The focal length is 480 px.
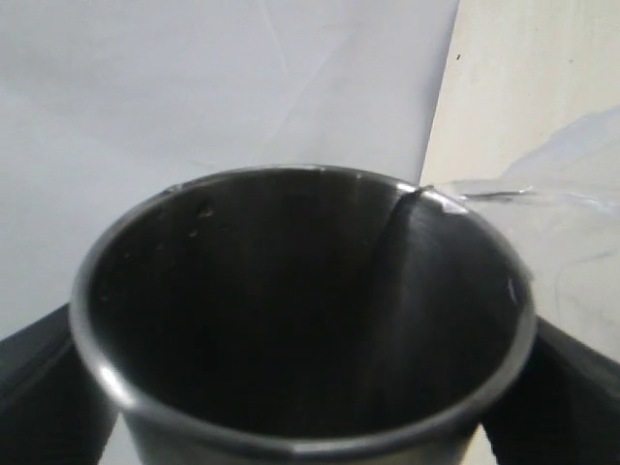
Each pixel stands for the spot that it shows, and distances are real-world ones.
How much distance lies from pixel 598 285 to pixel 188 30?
0.369 meters

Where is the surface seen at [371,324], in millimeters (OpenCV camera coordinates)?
(18, 32, 137)

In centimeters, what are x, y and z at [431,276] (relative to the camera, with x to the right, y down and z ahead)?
(3.1, 1.7, 12.1)

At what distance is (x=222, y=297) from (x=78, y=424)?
0.175 feet

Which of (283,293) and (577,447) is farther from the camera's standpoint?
(283,293)

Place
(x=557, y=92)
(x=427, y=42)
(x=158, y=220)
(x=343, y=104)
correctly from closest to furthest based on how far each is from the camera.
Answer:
1. (x=158, y=220)
2. (x=557, y=92)
3. (x=343, y=104)
4. (x=427, y=42)

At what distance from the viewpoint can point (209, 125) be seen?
417mm

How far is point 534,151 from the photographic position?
1.250 feet

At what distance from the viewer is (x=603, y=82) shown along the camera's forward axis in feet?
1.156

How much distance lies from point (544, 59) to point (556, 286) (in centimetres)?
21.3

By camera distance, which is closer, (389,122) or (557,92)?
(557,92)

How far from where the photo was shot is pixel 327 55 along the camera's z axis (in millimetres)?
493

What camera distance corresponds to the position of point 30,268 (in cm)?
32.6

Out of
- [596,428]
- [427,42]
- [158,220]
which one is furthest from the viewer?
[427,42]

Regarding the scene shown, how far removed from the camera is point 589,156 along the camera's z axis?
335 mm

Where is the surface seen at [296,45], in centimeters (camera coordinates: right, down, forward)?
(-1.1, -16.5, 47.5)

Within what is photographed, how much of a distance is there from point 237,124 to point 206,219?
32.0 centimetres

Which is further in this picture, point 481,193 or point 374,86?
point 374,86

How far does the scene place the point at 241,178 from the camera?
12.4 cm

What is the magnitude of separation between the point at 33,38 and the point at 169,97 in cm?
10.5

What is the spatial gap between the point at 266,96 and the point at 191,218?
0.348 metres

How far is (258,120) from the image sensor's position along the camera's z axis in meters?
0.441

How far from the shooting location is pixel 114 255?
0.323ft
